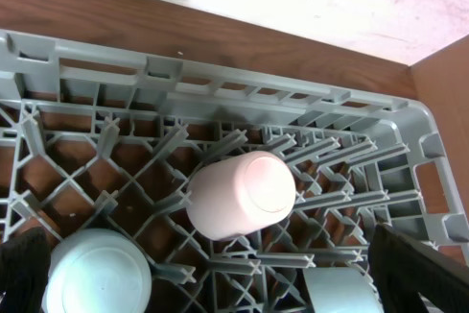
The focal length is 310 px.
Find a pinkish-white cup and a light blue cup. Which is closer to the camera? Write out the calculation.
Pinkish-white cup: pixel (242, 193), depth ≈ 23.0 cm
Light blue cup: pixel (99, 275), depth ≈ 17.6 cm
Comparison: 17.6 < 23.0
Closer to the camera: light blue cup
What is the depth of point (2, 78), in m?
0.24
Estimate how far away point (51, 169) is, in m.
0.28
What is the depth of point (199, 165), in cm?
32.4
